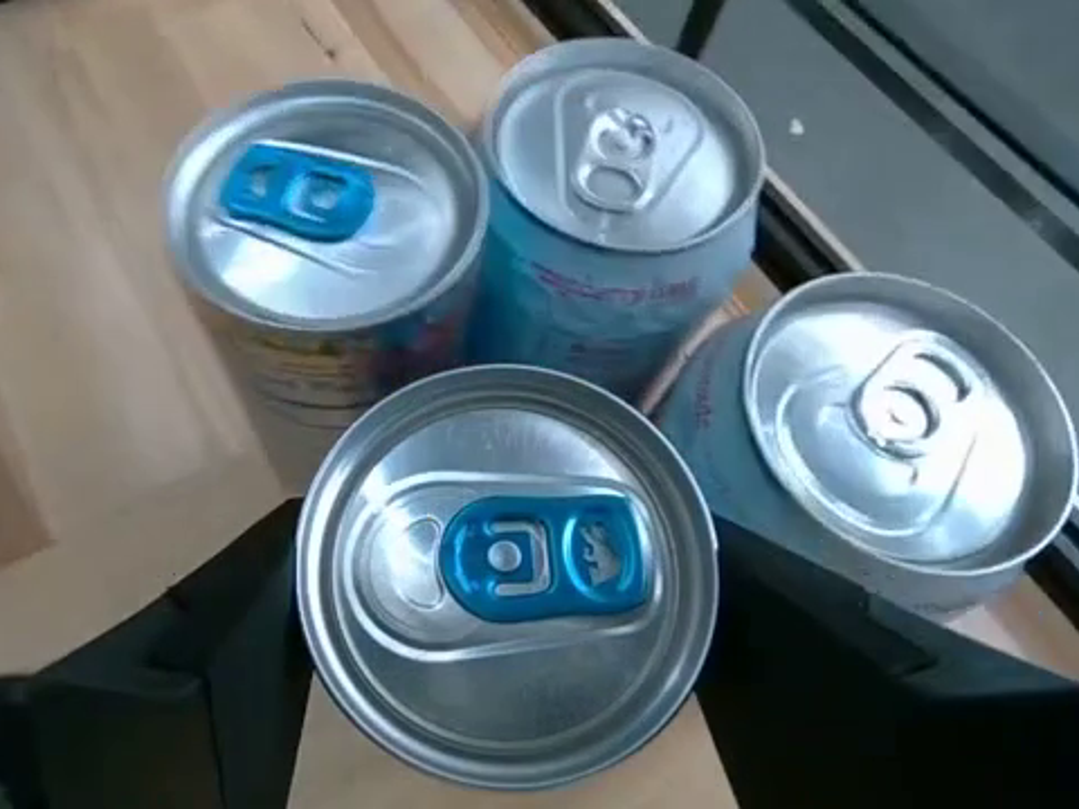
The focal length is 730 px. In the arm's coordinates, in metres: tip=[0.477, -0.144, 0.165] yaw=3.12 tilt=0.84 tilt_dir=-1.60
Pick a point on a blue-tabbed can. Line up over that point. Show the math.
Blue-tabbed can: at (509, 571)
Going straight down, the gripper lands at: (512, 528)
Offset right in the image ≈ -0.003 m
Offset up in the image ≈ -0.011 m
Image right, in the arm's axes = (cos(yaw), sin(yaw)) = (cos(3.12), sin(3.12)) = (-1.000, 0.022)
Image up, in the arm's axes = (-sin(yaw), cos(yaw)) = (-0.022, -1.000)
Move = offset right × image right + offset up × image up = -0.003 × (-1.000, 0.022) + (-0.011) × (-0.022, -1.000) = (0.003, 0.011) m
Goal = tip + move = (0.477, -0.144) + (0.003, 0.011) = (0.480, -0.133) m
Distance to move = √(0.003² + 0.011²) = 0.011 m
Lined up to begin with (within 0.02 m)? 0.011 < 0.02, so yes
